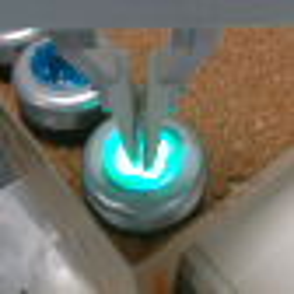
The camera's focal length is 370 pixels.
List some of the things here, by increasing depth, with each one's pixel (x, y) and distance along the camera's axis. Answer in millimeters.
- silver push light: [127, 194]; 181 mm
- silver push light: [50, 92]; 211 mm
- cardboard box: [113, 274]; 289 mm
- cardboard box: [250, 250]; 308 mm

